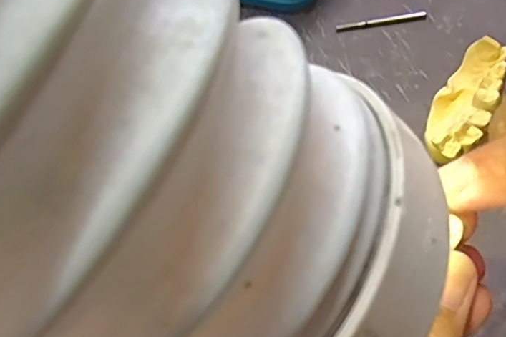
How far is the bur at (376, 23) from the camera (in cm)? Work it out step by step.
Edges: (335, 30), (427, 14)
Real size ≈ 4.5 cm
Apparent size = √((427 - 335)² + (30 - 14)²) = 93 px
Focal length ≈ 530 px
Depth = focal length · real size / apparent size = 530 · 4.5 / 93 = 25.6 cm
